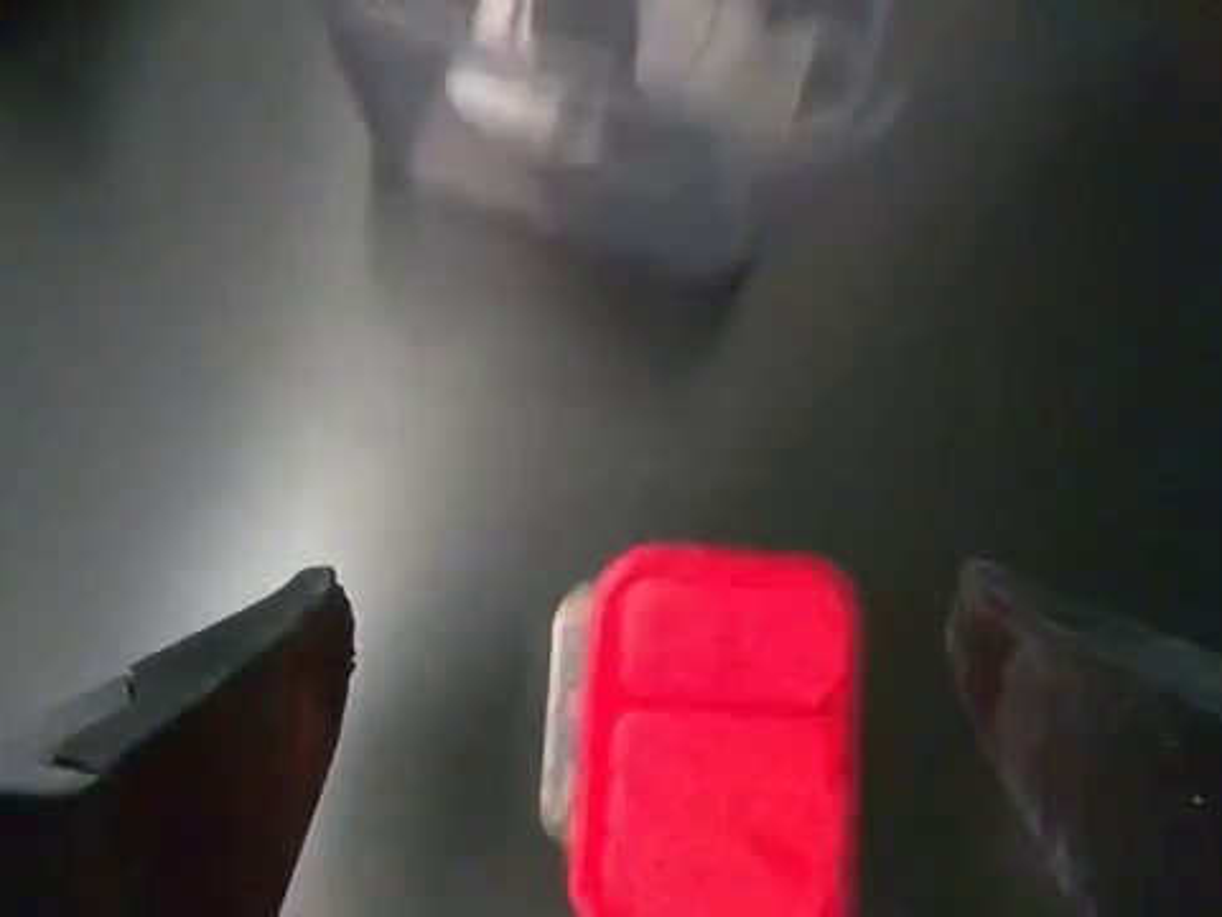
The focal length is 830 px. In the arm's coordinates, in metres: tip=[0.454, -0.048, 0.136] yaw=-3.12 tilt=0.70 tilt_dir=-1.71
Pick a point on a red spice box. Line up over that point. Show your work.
Red spice box: at (719, 727)
Going straight down, the gripper lands at: (597, 655)
Error right in the image ≈ 0.023 m
Error up in the image ≈ -0.013 m
Image right, in the arm's axes = (cos(yaw), sin(yaw)) = (cos(-3.12), sin(-3.12)) = (-1.000, -0.022)
Image up, in the arm's axes = (-sin(yaw), cos(yaw)) = (0.022, -1.000)
Move = error right * image right + error up * image up = 0.023 * (-1.000, -0.022) + (-0.013) * (0.022, -1.000) = (-0.023, 0.012) m
Goal = tip + move = (0.454, -0.048) + (-0.023, 0.012) = (0.431, -0.036) m
Distance to move = sqrt((-0.023)^2 + 0.012^2) = 0.026 m
Already lined up (within 0.02 m)? 0.026 >= 0.02, so no
